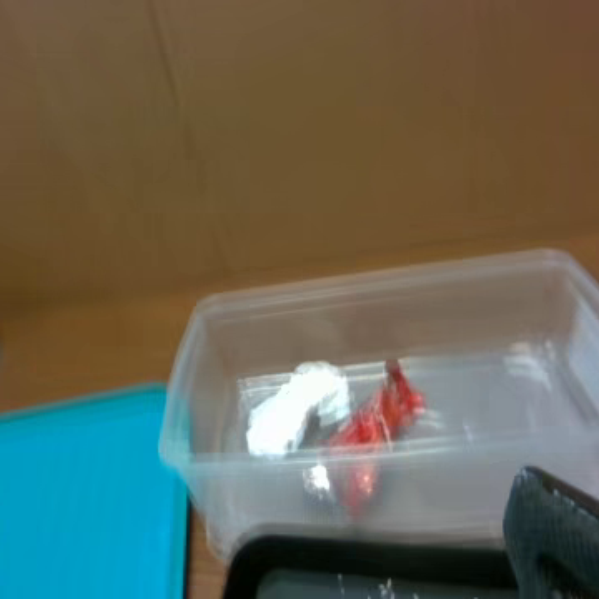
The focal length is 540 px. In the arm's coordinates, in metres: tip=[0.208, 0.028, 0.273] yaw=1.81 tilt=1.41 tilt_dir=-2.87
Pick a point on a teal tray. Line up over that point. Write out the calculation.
Teal tray: at (89, 498)
Going straight down, the gripper lands: below the image
Offset right in the image ≈ -0.208 m
Offset up in the image ≈ 0.234 m
Image right, in the arm's axes = (cos(yaw), sin(yaw)) = (cos(1.81), sin(1.81)) = (-0.237, 0.972)
Image up, in the arm's axes = (-sin(yaw), cos(yaw)) = (-0.972, -0.237)
Move = offset right × image right + offset up × image up = -0.208 × (-0.237, 0.972) + 0.234 × (-0.972, -0.237) = (-0.178, -0.258) m
Goal = tip + move = (0.208, 0.028) + (-0.178, -0.258) = (0.030, -0.230) m
Distance to move = √((-0.178)² + (-0.258)²) = 0.313 m
Lined up to begin with (within 0.02 m)? 0.313 ≥ 0.02, so no
